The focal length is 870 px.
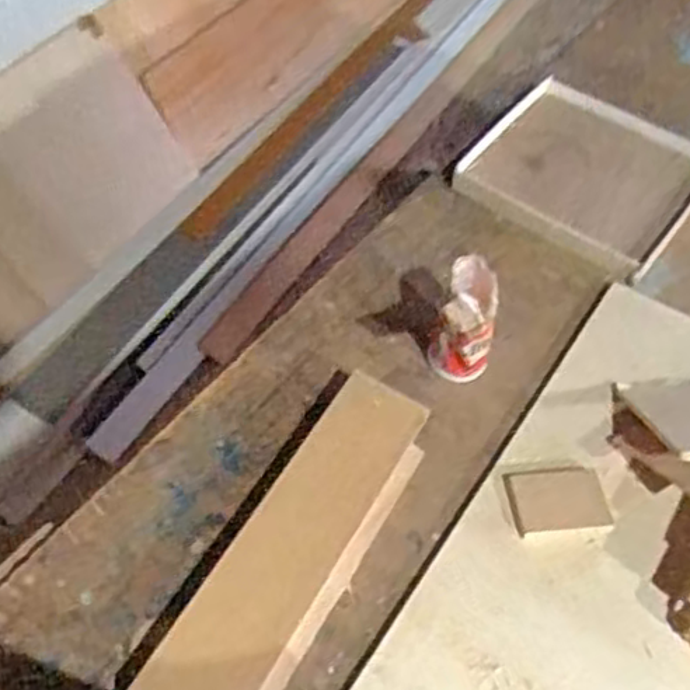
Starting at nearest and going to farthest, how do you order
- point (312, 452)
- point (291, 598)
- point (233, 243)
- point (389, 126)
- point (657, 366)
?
point (291, 598), point (312, 452), point (657, 366), point (233, 243), point (389, 126)

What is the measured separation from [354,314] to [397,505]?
152mm

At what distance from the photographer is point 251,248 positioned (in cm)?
159.2

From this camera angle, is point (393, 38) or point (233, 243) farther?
point (393, 38)

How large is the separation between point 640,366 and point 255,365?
26.3cm

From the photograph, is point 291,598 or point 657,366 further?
point 657,366

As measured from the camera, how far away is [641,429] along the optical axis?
571 mm

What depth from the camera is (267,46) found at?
164.0 centimetres

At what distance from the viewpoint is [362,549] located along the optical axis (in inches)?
20.06

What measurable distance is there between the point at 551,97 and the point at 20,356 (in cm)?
98.0

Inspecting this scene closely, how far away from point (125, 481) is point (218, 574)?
0.320 ft

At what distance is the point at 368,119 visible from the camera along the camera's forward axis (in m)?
1.767

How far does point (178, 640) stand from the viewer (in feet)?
1.470

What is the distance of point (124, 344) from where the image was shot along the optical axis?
144.1cm

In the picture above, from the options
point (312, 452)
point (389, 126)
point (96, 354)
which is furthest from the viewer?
point (389, 126)

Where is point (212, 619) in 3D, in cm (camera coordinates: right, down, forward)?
(-7.0, 14.5, 45.7)

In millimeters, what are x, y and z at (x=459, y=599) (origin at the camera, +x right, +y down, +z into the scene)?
(65, 144, 491)

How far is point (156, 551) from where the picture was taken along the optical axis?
508 mm

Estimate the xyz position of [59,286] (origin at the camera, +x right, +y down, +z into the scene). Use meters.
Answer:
(-0.502, -0.102, 1.536)

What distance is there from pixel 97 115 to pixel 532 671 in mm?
1260

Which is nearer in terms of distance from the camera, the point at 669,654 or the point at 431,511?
the point at 669,654

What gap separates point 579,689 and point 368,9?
159.6 centimetres

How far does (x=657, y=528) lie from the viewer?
1.728 feet
